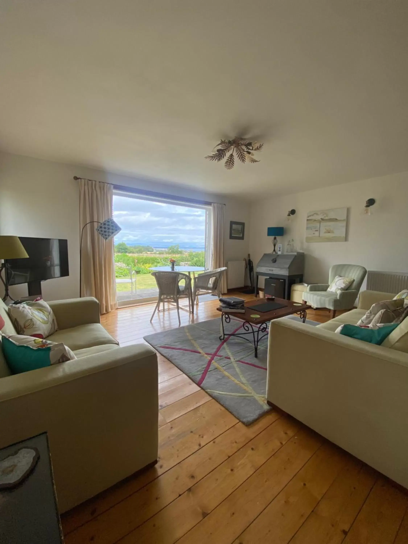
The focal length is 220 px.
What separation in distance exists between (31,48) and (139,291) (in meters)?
3.84

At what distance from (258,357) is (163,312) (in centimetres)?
207

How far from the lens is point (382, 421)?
1.08 m

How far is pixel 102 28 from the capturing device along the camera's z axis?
1.22 m

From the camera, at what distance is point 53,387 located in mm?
855

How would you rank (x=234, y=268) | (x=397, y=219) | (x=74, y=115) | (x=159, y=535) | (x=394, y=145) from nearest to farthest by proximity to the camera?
1. (x=159, y=535)
2. (x=74, y=115)
3. (x=394, y=145)
4. (x=397, y=219)
5. (x=234, y=268)

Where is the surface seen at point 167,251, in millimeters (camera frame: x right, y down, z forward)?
(-796, -448, 4855)

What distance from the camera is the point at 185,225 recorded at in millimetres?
4945

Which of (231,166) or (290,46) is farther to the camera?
(231,166)

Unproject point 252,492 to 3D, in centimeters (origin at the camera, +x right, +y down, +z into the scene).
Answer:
(23, 105, 107)

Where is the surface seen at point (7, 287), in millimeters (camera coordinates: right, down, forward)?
(-1986, 157, 2254)

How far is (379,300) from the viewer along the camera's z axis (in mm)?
2426

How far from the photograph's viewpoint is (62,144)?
2635mm

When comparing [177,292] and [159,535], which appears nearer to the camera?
[159,535]

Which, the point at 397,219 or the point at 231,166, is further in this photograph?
the point at 397,219

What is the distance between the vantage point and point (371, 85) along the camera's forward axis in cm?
158

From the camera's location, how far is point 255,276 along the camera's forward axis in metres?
5.75

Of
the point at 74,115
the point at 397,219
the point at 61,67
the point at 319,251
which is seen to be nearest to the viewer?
the point at 61,67

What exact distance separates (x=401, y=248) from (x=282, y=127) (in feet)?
9.45

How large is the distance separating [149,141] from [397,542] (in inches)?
130

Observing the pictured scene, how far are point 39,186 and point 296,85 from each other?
336 cm

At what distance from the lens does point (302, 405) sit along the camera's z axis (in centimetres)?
139

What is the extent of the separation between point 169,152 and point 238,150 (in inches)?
34.9
